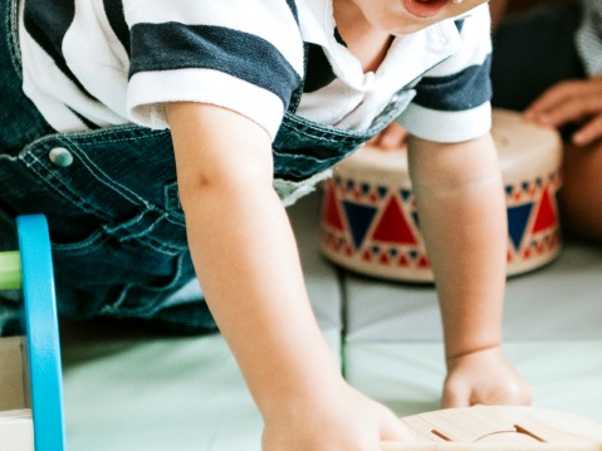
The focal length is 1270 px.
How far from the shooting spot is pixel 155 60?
2.04 ft

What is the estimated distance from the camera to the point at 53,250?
2.87 feet

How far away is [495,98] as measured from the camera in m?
1.25

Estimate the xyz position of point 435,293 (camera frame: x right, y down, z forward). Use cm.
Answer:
(11, 5, 103)

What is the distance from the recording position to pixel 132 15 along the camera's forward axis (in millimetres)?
664

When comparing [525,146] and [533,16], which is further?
[533,16]

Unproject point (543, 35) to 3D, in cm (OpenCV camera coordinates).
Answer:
(24, -19, 126)

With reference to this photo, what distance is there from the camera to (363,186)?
1.05 meters

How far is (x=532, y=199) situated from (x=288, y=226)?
47 cm

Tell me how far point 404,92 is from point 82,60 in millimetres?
201

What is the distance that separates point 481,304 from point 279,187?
0.15 m

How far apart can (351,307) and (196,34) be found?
16.9 inches

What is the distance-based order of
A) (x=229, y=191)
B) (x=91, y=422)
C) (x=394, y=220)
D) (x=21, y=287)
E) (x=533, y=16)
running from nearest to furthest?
(x=229, y=191)
(x=21, y=287)
(x=91, y=422)
(x=394, y=220)
(x=533, y=16)

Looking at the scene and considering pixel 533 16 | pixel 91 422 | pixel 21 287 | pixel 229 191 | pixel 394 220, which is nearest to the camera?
pixel 229 191

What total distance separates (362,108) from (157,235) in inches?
7.3

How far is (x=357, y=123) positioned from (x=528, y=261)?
1.06 feet

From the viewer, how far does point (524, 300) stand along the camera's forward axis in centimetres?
99

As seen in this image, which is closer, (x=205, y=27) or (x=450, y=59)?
(x=205, y=27)

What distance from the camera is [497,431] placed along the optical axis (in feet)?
1.99

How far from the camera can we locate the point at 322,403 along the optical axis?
567 millimetres

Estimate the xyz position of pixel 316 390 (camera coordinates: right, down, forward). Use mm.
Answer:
(7, 73, 569)

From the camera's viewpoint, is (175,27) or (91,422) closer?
(175,27)

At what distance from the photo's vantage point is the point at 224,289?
601 millimetres
